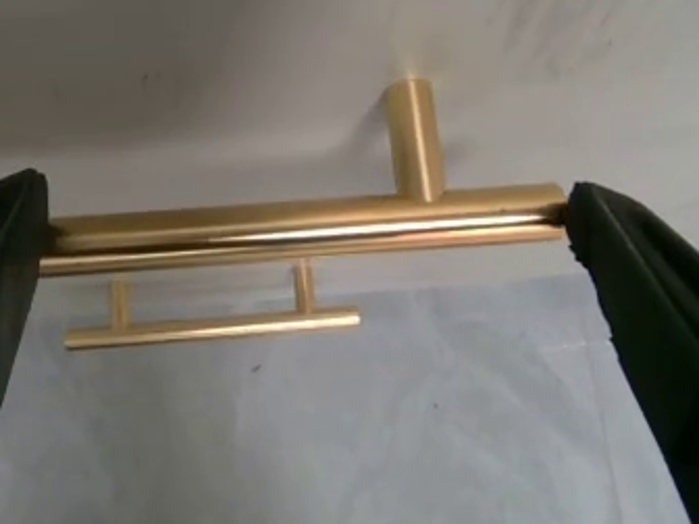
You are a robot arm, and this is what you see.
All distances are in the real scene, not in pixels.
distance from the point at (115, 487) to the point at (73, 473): 3 centimeters
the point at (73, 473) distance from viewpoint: 49 centimeters
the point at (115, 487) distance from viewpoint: 49 centimeters
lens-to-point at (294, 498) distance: 51 centimeters
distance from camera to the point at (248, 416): 51 centimeters
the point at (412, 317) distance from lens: 54 centimeters
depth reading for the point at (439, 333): 54 centimeters
